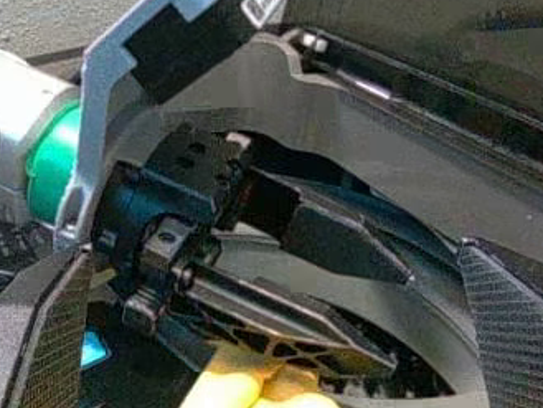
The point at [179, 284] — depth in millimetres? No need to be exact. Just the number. 212
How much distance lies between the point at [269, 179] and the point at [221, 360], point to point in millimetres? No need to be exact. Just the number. 75
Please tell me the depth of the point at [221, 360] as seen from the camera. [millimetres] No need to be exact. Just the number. 216
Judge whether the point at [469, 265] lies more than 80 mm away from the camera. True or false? true
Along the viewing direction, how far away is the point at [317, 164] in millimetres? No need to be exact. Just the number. 617
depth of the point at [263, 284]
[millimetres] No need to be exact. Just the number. 221
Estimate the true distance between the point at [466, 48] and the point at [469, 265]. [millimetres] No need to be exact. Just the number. 418
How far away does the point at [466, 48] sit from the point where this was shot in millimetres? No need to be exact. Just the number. 498
